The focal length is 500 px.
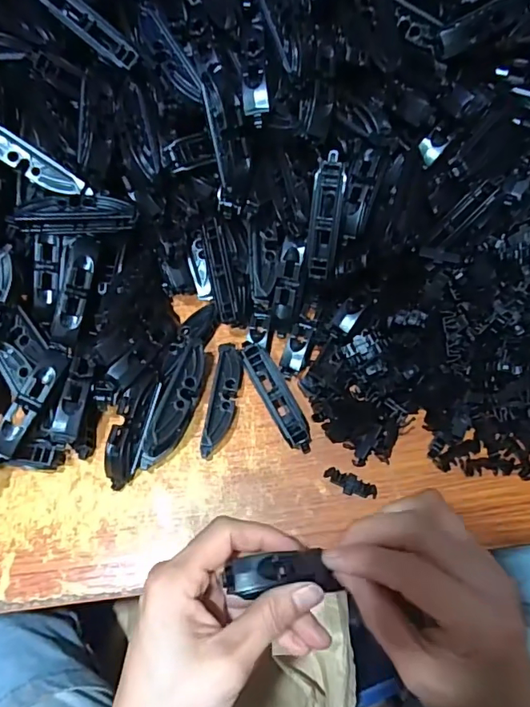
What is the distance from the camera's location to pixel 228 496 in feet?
1.080

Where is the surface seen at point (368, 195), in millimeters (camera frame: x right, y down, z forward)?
(71, -107, 337)

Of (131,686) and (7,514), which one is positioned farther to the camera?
(7,514)

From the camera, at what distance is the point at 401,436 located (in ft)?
1.138

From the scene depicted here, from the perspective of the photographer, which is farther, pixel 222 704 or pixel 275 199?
pixel 275 199

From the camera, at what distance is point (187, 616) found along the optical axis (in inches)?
8.83

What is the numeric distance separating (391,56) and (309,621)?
1.167 ft

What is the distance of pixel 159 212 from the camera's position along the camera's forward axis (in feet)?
1.126

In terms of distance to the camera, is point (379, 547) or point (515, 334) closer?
point (379, 547)

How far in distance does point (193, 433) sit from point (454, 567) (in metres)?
0.190

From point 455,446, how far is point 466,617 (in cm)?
14.7

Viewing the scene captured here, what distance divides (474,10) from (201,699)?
43.2 cm

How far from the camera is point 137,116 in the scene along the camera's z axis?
0.325m

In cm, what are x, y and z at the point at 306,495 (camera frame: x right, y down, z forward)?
(2.8, 9.5, 33.0)

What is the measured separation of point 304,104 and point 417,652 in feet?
1.016

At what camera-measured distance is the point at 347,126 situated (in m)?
0.333

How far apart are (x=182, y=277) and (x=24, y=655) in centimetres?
35.7

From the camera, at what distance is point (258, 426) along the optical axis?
34.9cm

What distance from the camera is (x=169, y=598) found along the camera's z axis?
22.5 centimetres

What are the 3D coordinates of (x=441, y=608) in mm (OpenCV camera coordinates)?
(75, 108, 211)

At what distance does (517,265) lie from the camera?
33.5 cm
